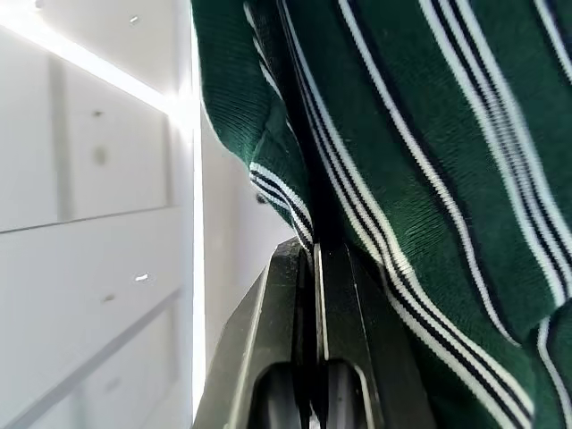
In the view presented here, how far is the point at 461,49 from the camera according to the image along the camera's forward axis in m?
0.081

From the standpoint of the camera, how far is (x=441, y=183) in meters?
0.082

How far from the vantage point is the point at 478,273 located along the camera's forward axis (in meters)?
0.081

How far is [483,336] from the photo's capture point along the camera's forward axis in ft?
0.261

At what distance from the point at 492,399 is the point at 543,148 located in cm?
7.5

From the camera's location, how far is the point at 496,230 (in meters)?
0.082

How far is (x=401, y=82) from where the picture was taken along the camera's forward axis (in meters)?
0.083

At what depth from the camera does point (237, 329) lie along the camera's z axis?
0.198 ft

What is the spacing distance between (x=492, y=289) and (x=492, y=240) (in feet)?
0.048

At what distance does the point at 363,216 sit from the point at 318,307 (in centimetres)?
3.7

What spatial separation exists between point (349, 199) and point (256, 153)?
0.109 ft

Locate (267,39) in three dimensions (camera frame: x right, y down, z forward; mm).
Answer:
(-9, -61, 87)

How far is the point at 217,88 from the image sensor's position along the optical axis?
8.7 cm

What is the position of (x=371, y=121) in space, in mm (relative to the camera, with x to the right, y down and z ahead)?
(24, -34, 86)

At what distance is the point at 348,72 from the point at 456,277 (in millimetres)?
71

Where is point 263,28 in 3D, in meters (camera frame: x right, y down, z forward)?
(-0.010, -0.064, 0.086)

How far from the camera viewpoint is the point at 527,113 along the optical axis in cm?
8.0

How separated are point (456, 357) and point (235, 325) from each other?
0.207 ft
